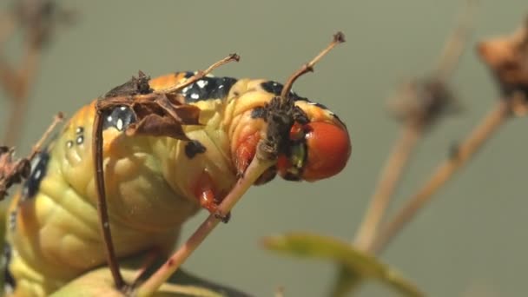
What's the depth of the dry plant stem at (x=101, y=174) in this frame in inches? Roughly is fine. Reply in plain English.
The camera is separated from the dry plant stem at (x=101, y=174) by 6 in.

Quick one: depth of the small stick at (x=444, y=174) in inches? Roughly is fine. Reply in plain English.
Along the camera's viewing axis, the small stick at (x=444, y=174) is 9 in out.

Estimate, in the real 3D scene, the distance from the small stick at (x=444, y=174) to the surface at (x=22, y=207). Report lengths in inches. Roughly is fine. Reply in plain English.
Going straight from the small stick at (x=444, y=174) to the surface at (x=22, y=207) covers 3 in.

What's the camera's distance to the surface at (x=28, y=245) in inches? Roughly is fine. Reply in plain English.
The estimated depth of the surface at (x=28, y=245) from the camera is 7 in.

Please tell me the depth of the surface at (x=53, y=201) as seen from the camera. Report lengths in inches. Roughly is fine. Reply in plain English.
The surface at (x=53, y=201) is at a depth of 7 in.

How far apart are the dry plant stem at (x=101, y=174) and the surface at (x=28, y=245) in real space, point to point in inches? Roughly is fine. Reply in plain English.
The 3D distance between the dry plant stem at (x=101, y=174) and the surface at (x=28, y=245) comes to 1 in.

For this image, determine the depth of the surface at (x=128, y=141). Report lengths in inches. Roughly is fine. Reply in plain English.
The surface at (x=128, y=141) appears at a camera distance of 6 in.

